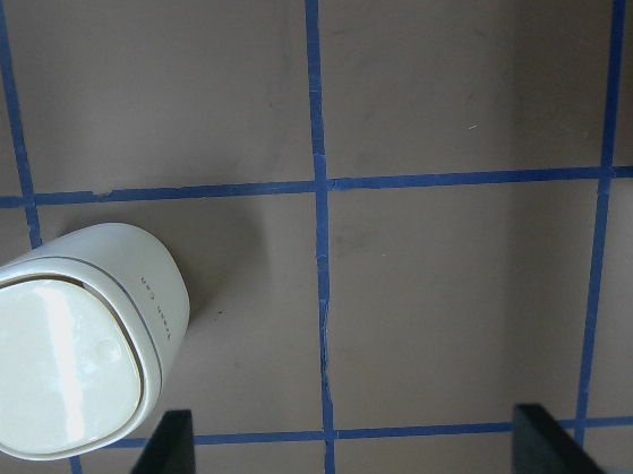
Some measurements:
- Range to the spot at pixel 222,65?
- 15.9 inches.
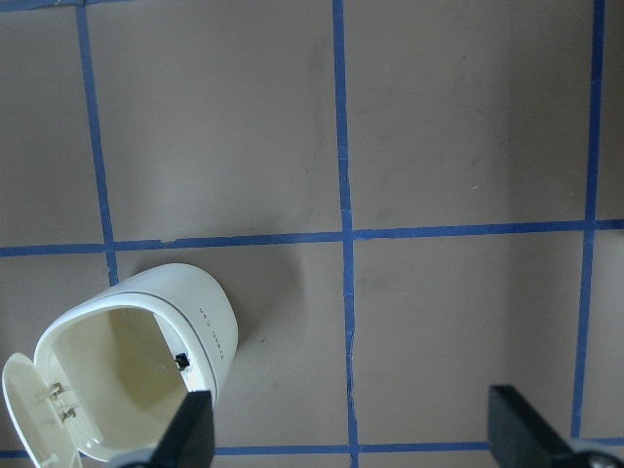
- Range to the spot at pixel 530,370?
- 18.4 inches.
